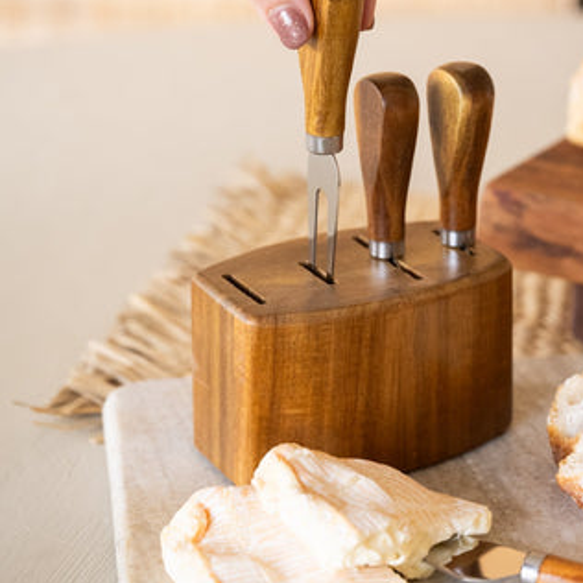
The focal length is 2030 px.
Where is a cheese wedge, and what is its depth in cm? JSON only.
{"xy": [309, 545], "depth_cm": 71.0}
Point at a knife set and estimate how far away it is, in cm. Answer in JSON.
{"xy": [369, 290], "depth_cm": 79.9}
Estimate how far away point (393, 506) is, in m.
0.719
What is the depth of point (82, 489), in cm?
84.0
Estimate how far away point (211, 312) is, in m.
0.793
